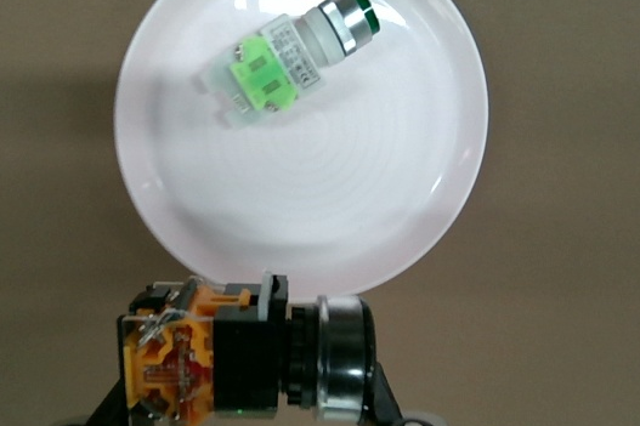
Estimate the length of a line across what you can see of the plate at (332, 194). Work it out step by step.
Physical size ≈ 18.1 cm
Edge pixels: (122, 72), (482, 151)
Size in pixels = √((482 − 122)² + (151 − 72)²) = 369 px
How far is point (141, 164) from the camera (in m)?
0.240
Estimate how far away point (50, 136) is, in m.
0.245
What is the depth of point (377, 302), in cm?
28.6
